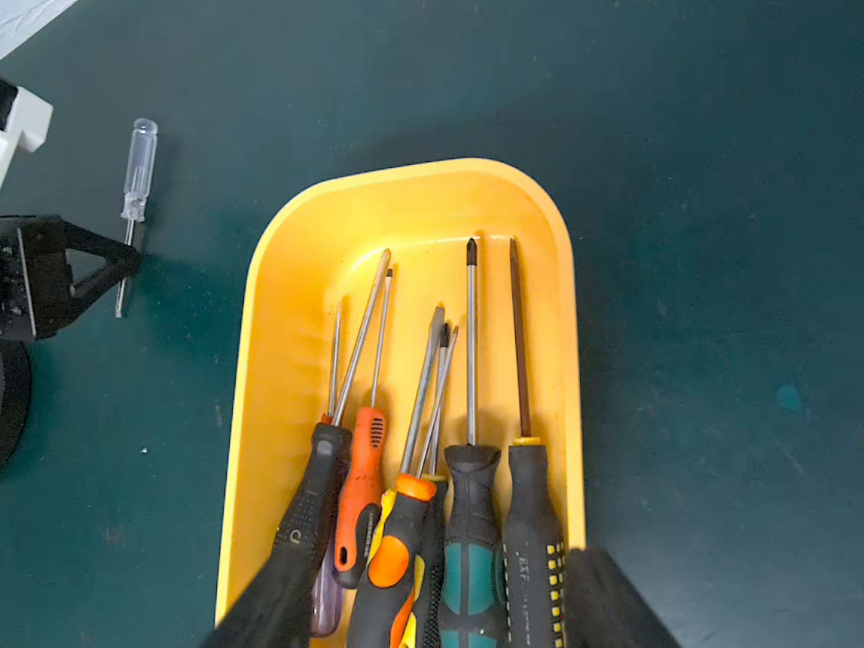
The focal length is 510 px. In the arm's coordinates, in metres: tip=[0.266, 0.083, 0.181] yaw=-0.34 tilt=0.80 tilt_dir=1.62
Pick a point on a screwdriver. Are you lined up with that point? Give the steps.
Screwdriver: pixel (534, 527)
Where the gripper would land if it went straight down: (552, 498)
Error right in the image ≈ -0.008 m
Error up in the image ≈ -0.011 m
Image right, in the arm's axes = (cos(yaw), sin(yaw)) = (cos(-0.34), sin(-0.34)) = (0.943, -0.333)
Image up, in the arm's axes = (-sin(yaw), cos(yaw)) = (0.333, 0.943)
Move = error right × image right + error up × image up = -0.008 × (0.943, -0.333) + (-0.011) × (0.333, 0.943) = (-0.011, -0.008) m
New position = tip + move = (0.266, 0.083) + (-0.011, -0.008) = (0.255, 0.075) m
Distance to move = √((-0.011)² + (-0.008)²) = 0.014 m
Lined up (within 0.02 m)? 0.014 < 0.02, so yes
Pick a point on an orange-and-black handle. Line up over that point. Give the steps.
Orange-and-black handle: pixel (358, 515)
Where the gripper would land if it went straight down: (552, 498)
Error right in the image ≈ -0.098 m
Error up in the image ≈ -0.010 m
Image right, in the arm's axes = (cos(yaw), sin(yaw)) = (cos(-0.34), sin(-0.34)) = (0.943, -0.333)
Image up, in the arm's axes = (-sin(yaw), cos(yaw)) = (0.333, 0.943)
Move = error right × image right + error up × image up = -0.098 × (0.943, -0.333) + (-0.010) × (0.333, 0.943) = (-0.096, 0.023) m
New position = tip + move = (0.266, 0.083) + (-0.096, 0.023) = (0.170, 0.106) m
Distance to move = √((-0.096)² + 0.023²) = 0.099 m
Lined up before the move (within 0.02 m)? 0.099 ≥ 0.02, so no
